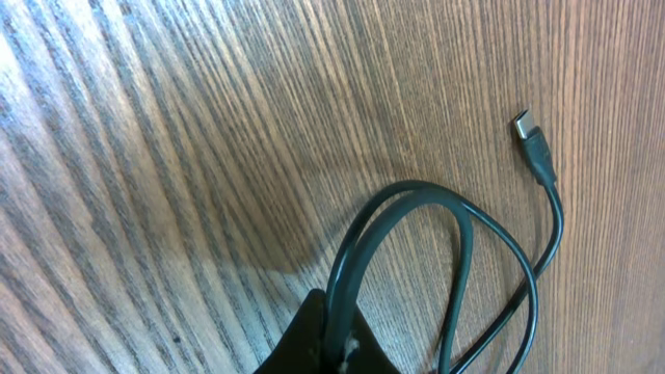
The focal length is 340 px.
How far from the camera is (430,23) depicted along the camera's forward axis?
97mm

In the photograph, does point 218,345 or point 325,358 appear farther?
point 218,345

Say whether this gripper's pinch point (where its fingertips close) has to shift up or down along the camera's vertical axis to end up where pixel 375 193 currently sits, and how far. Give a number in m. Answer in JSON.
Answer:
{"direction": "up", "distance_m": 0.032}

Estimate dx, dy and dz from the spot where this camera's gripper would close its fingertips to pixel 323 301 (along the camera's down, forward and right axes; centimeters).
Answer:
(-0.3, -0.4, -0.2)

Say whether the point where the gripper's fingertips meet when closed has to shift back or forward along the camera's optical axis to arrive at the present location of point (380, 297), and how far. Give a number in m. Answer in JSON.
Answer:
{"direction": "forward", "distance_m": 0.026}

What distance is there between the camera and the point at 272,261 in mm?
101

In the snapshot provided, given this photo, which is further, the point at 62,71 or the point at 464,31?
the point at 464,31

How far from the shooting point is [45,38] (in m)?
0.067

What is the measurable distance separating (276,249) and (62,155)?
57mm

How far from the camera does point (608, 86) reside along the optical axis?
0.133m

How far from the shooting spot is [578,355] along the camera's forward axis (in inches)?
7.57

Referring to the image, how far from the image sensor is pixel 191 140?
0.083 meters

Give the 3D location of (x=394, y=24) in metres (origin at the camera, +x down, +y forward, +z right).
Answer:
(-0.046, 0.094, 0.017)

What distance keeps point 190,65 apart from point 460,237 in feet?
0.342

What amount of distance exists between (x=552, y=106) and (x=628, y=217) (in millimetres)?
91

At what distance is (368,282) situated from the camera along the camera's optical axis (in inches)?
4.62

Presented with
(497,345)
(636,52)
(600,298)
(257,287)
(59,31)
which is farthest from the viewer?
(600,298)

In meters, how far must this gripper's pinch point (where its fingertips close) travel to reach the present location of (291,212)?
0.029

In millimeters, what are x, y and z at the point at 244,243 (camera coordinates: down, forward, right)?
(16, 96, -25)

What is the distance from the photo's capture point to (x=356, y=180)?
0.104 metres

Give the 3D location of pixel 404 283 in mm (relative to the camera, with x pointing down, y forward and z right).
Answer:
(35, 124, 26)

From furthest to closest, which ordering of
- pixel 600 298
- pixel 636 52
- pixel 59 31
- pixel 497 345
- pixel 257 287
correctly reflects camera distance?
pixel 600 298 > pixel 497 345 > pixel 636 52 > pixel 257 287 > pixel 59 31

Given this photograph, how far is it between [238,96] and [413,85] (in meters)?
0.051

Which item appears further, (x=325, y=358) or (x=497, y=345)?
(x=497, y=345)

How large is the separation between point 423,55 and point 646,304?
0.226m

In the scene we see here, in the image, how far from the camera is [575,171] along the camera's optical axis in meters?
0.141
